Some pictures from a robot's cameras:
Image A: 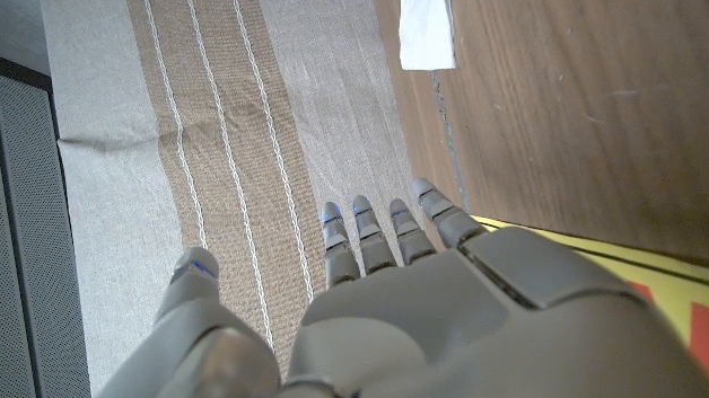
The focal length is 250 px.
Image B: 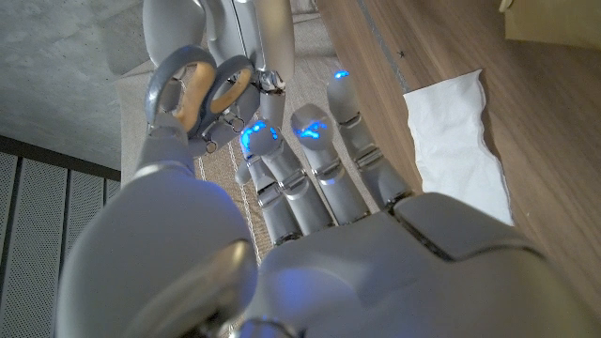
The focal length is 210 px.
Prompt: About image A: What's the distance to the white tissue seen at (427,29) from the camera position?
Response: The camera is 9.7 in from the white tissue seen at (427,29).

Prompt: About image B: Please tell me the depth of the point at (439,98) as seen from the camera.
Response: Roughly 10.1 in.

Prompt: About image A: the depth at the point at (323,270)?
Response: Maybe 21.1 in.

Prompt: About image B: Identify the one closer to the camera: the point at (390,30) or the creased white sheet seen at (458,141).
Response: I'd say the creased white sheet seen at (458,141).

